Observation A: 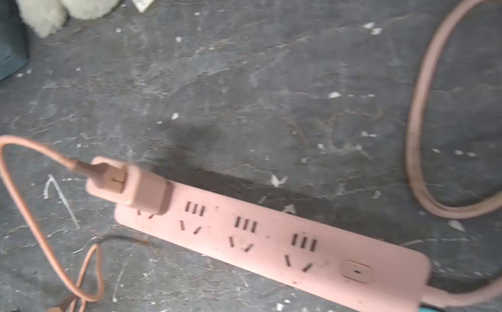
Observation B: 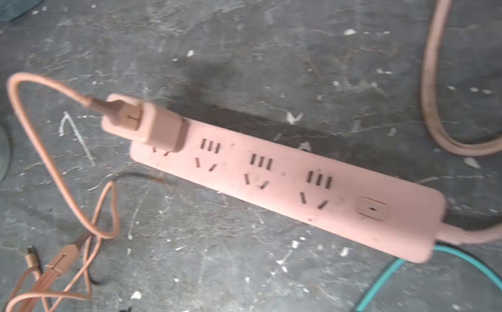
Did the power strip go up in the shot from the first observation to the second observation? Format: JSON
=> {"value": "yes"}
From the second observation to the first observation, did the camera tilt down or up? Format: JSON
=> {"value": "up"}
